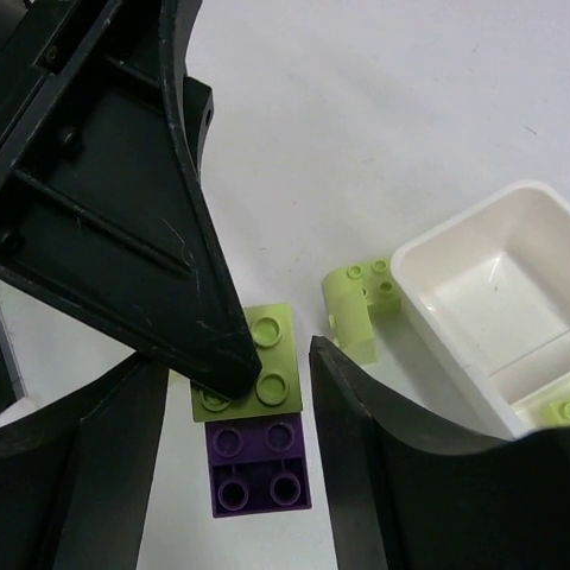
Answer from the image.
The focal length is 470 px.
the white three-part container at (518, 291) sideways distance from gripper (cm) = 17 right
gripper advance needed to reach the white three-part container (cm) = 10
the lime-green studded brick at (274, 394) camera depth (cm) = 13
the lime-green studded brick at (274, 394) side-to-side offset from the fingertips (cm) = 1 right
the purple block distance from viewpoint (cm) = 13
